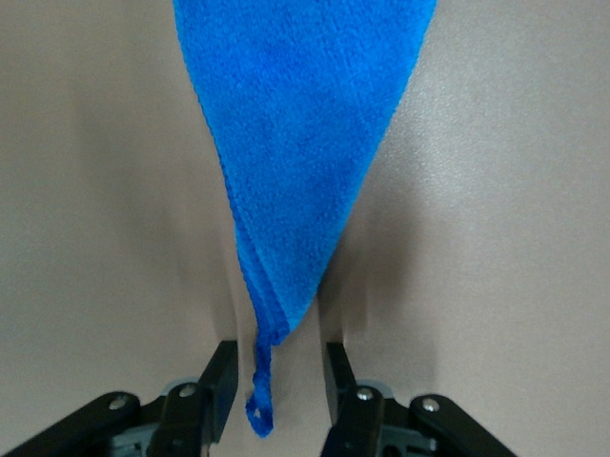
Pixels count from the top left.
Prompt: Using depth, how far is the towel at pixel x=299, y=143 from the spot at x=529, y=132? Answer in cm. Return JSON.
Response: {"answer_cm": 8.3}

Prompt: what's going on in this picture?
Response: a blue fuzzy cloth with a small loop at its tip hangs down in front of a plain pale surface, with two black gripper fingers open below it.

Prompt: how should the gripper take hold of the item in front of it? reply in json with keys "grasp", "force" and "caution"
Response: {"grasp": "pinch the lower part between both fingers", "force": "light but firm, since it's soft", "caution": "don't snag the loop at the bottom tip"}

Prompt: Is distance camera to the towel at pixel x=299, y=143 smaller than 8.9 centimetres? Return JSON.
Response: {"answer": false}

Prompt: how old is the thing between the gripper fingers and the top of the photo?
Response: can't tell from a photo

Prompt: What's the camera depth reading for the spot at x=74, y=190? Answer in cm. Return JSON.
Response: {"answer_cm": 15.9}

